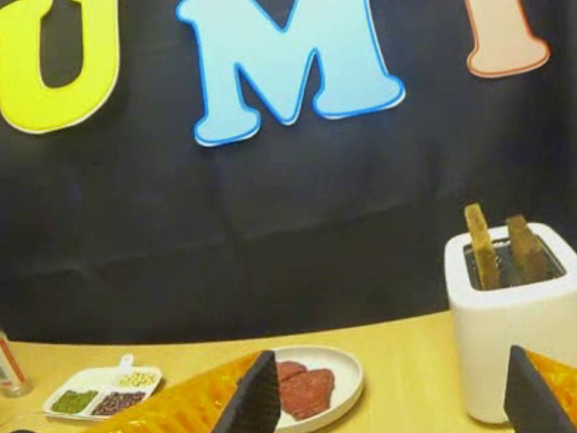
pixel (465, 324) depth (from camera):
35.6 centimeters
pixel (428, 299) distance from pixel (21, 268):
75.4 centimeters
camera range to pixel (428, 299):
75.5 centimeters
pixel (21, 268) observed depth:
80.7 centimeters
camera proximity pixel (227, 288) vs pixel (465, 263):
pixel (465, 263)
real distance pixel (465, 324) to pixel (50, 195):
72.5 centimeters
